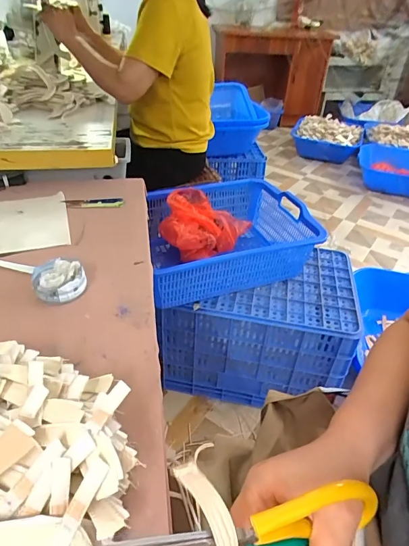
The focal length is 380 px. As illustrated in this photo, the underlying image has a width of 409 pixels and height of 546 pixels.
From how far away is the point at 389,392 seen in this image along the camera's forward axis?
1.069 ft

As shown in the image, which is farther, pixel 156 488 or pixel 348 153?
pixel 348 153

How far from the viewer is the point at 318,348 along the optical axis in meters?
1.023

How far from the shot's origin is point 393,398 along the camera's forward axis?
0.318 meters

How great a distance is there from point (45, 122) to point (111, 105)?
0.223 meters

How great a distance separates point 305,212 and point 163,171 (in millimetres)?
465

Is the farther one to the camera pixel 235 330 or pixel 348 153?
pixel 348 153

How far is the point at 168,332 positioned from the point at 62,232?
1.723 feet

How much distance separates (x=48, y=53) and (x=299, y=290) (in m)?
0.968

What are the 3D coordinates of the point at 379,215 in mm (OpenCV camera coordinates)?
(1010, -333, 2179)

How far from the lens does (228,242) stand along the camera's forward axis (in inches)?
43.25

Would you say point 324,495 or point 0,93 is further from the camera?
point 0,93

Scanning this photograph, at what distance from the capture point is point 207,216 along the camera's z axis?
1103mm

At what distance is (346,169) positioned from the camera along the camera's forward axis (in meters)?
2.632

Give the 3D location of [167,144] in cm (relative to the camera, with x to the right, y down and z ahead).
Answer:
(-11.4, -39.0, 115.1)

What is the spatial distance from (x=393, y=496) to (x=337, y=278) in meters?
0.896

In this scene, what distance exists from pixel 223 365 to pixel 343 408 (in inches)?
32.70

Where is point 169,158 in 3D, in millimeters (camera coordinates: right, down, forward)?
(-108, -356, 1177)

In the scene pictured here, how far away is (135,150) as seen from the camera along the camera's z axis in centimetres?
111.6

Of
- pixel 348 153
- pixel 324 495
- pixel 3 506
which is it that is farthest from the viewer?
pixel 348 153

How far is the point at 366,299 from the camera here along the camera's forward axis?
1.469 metres

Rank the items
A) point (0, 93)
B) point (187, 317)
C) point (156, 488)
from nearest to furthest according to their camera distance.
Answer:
point (156, 488) → point (0, 93) → point (187, 317)

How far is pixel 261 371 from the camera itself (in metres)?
1.119
